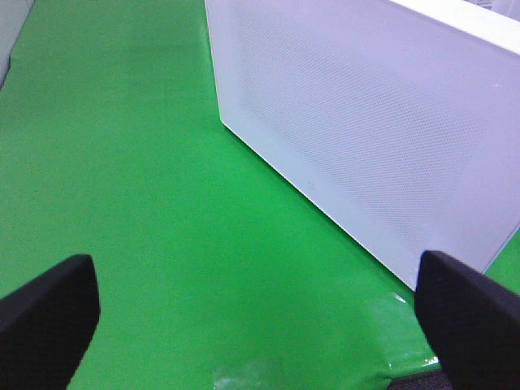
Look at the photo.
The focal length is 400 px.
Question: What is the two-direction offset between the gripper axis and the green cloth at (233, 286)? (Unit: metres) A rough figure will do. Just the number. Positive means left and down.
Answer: [+0.02, +0.17]

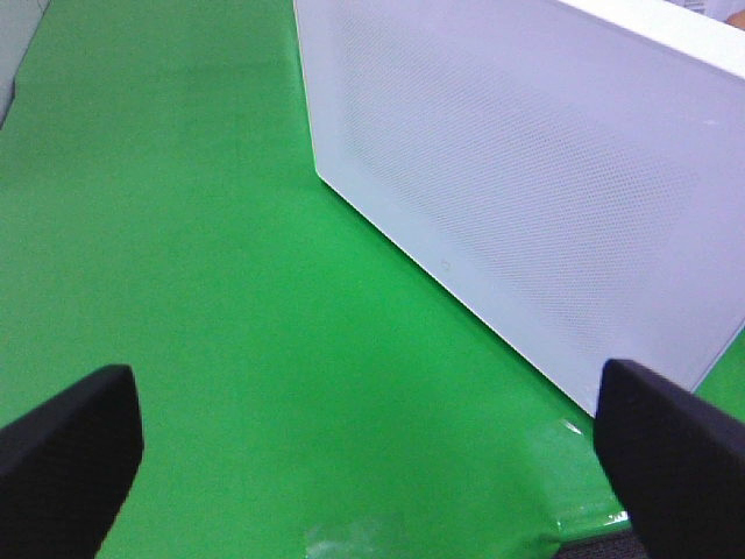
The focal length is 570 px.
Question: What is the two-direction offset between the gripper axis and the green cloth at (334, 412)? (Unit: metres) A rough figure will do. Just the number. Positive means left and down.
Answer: [+0.02, +0.17]

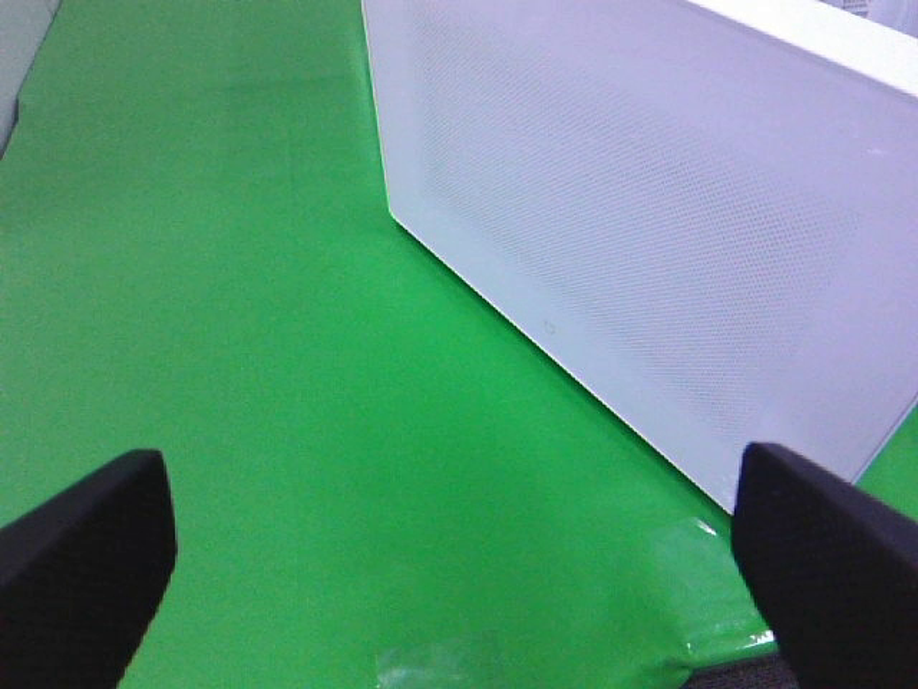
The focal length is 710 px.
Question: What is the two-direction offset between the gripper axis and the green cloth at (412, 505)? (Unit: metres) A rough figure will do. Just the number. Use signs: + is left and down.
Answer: [+0.02, +0.17]

